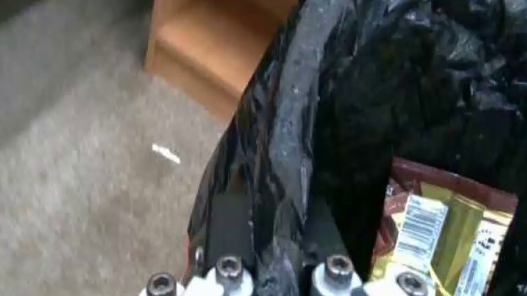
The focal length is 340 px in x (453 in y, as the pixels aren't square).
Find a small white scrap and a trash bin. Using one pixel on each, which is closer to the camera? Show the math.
Small white scrap: pixel (165, 154), depth ≈ 53.9 cm
Trash bin: pixel (425, 57), depth ≈ 17.3 cm
Comparison: 17.3 < 53.9
Answer: trash bin
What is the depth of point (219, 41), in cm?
64.7
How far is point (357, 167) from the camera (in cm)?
20.8
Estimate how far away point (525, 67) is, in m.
0.170
